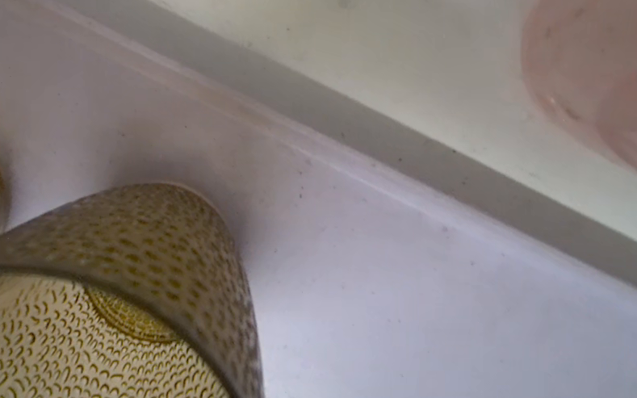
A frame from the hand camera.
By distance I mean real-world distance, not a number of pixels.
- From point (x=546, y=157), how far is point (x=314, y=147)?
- roughly 75 mm
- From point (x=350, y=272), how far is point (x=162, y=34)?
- roughly 95 mm
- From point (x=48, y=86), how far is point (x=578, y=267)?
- roughly 179 mm
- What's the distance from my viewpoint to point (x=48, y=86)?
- roughly 165 mm
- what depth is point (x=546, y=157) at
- roughly 184 mm
